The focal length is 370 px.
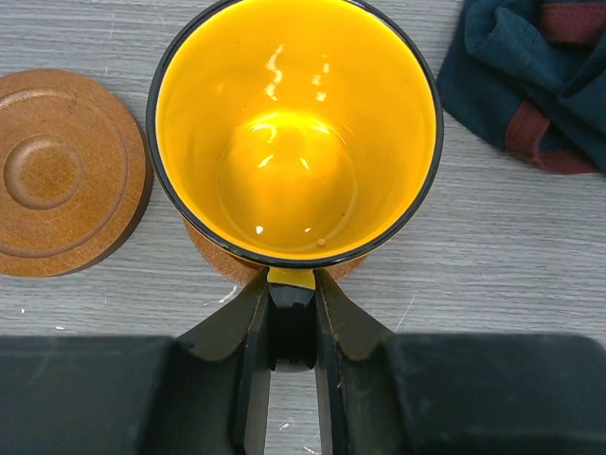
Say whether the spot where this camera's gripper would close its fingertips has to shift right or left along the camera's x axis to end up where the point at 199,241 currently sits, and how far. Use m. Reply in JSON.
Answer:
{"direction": "left", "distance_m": 0.048}

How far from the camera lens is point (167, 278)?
7.72 inches

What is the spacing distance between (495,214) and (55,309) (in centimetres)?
24.2

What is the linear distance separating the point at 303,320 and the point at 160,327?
0.12m

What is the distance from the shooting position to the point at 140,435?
30mm

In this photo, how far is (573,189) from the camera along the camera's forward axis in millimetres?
208

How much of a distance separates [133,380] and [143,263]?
178mm

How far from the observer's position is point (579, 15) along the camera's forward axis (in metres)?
0.17

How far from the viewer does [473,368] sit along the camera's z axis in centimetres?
3.3

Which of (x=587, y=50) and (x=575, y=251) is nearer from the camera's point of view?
(x=587, y=50)

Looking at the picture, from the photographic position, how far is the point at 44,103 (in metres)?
0.20

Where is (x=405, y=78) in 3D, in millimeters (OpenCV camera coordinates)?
(33, -47, 114)

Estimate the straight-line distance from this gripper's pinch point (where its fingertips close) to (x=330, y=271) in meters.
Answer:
0.04

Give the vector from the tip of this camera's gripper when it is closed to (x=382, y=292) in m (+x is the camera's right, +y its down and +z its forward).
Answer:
(0.047, 0.014, 0.048)

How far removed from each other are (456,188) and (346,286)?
8.3cm

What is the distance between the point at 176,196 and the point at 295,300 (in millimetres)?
44

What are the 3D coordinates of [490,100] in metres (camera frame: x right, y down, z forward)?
(0.100, -0.068, 0.192)

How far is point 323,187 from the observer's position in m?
0.15

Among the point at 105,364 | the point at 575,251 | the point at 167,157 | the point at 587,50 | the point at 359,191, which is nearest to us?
the point at 105,364

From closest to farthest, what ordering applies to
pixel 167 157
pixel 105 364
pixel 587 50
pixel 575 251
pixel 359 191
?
pixel 105 364, pixel 167 157, pixel 359 191, pixel 587 50, pixel 575 251

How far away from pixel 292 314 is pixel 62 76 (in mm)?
186

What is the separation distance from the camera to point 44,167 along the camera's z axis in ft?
0.64

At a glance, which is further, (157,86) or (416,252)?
(416,252)

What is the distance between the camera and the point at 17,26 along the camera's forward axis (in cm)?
21.1

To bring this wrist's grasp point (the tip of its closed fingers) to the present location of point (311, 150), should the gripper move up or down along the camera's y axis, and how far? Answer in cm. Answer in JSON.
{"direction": "up", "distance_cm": 5.1}

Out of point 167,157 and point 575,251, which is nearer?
point 167,157

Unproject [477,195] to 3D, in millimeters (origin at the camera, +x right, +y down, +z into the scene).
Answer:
(100, -20, 206)
